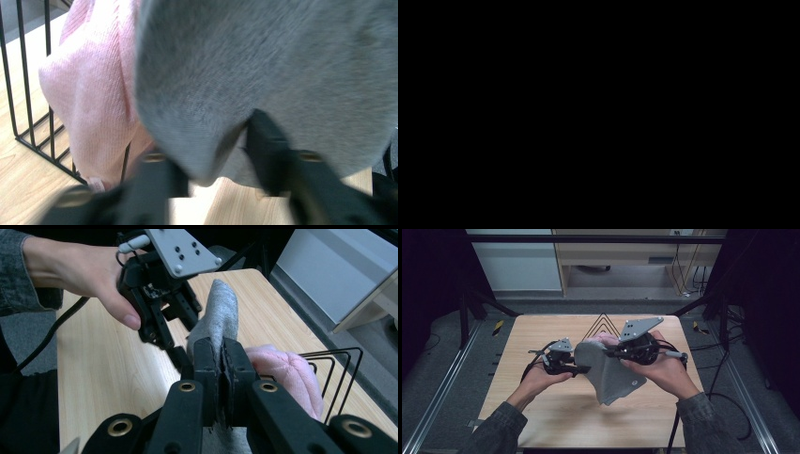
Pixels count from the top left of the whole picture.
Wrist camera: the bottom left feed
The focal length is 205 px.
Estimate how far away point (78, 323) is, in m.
0.444
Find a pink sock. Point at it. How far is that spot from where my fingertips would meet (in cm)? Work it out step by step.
Where the fingertips would meet: at (214, 353), depth ≈ 11.2 cm
Pink sock: at (286, 373), depth ≈ 22.2 cm
Forward = object depth − fingertip depth = 22.2 − 11.2 = 11.0 cm
Right of the fingertips ≈ 8.7 cm
Down from the fingertips ≈ 2.9 cm
Distance = √(forward² + right² + down²) = √(11.0² + 8.7² + 2.9²) = 14.3 cm
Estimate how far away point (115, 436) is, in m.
0.051
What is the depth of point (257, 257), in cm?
153.6
